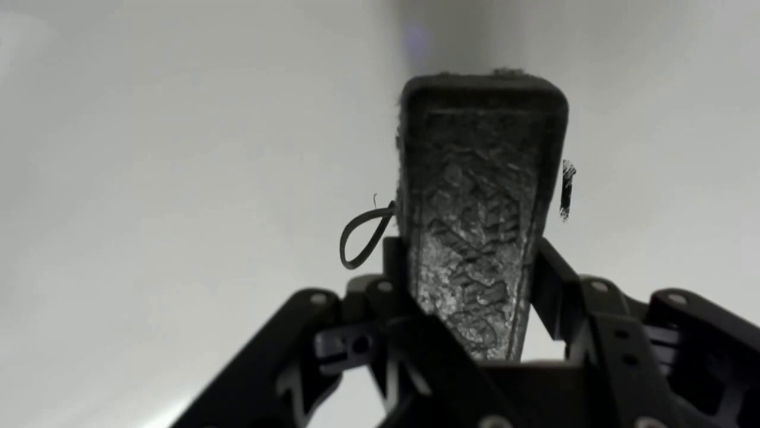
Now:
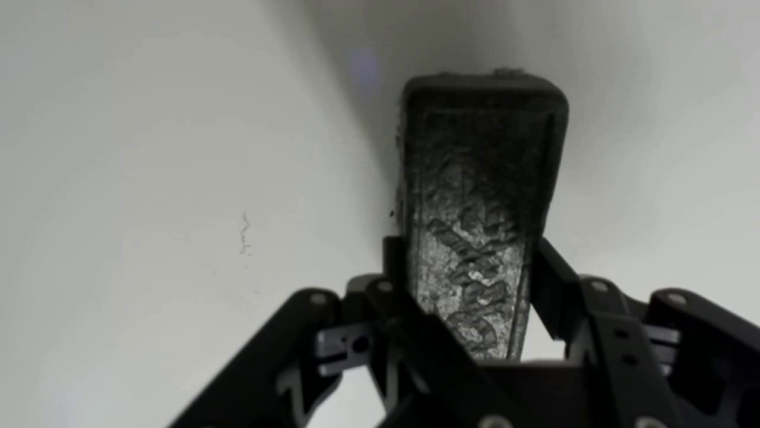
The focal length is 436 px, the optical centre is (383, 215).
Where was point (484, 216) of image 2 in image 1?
moved
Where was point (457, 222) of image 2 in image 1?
moved
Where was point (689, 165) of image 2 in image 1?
[697, 222]
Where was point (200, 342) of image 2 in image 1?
[244, 269]
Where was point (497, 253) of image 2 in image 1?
moved
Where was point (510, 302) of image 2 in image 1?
moved
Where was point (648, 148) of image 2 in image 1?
[668, 200]
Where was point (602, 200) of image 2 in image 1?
[618, 232]
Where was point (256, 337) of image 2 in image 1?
on the gripper
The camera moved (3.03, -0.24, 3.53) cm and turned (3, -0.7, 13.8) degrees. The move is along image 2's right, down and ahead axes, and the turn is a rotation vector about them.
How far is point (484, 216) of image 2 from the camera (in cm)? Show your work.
In image 1: it moved, so can't triangulate
Estimated depth ≈ 14.2 cm
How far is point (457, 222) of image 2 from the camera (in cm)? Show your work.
In image 1: it moved, so can't triangulate
Estimated depth ≈ 14.3 cm
